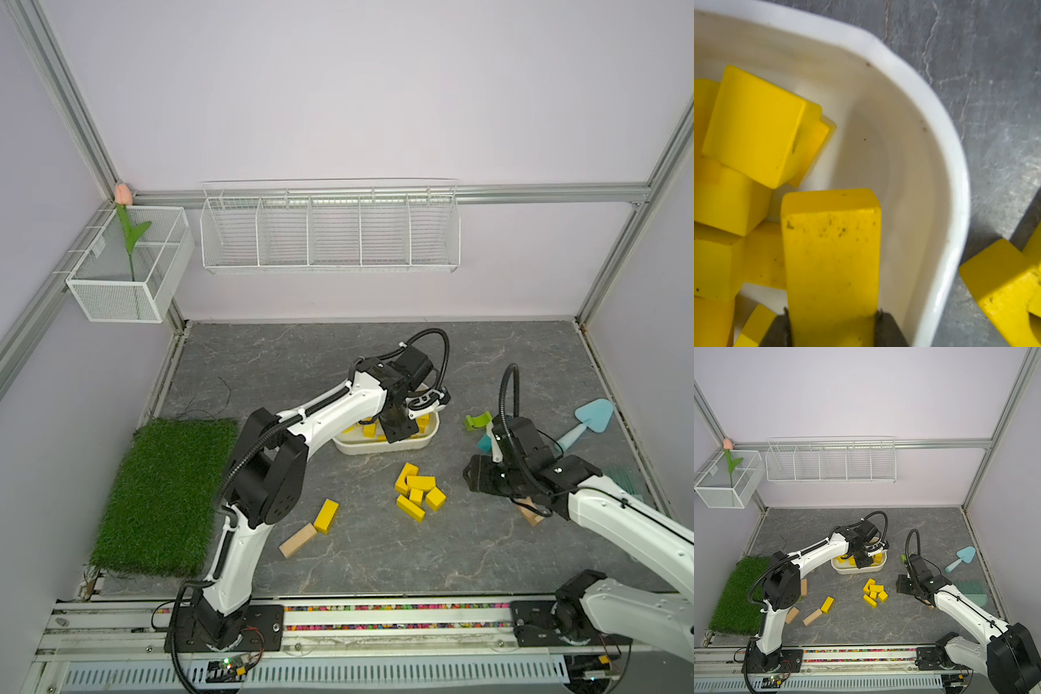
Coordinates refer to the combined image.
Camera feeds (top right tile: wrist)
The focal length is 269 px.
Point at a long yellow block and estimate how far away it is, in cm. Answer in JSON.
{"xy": [831, 256], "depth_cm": 7.6}
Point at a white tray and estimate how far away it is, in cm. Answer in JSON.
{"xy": [940, 142], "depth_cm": 7.4}
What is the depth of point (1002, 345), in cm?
15.1
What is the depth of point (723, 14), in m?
0.078
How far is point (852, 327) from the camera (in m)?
0.083
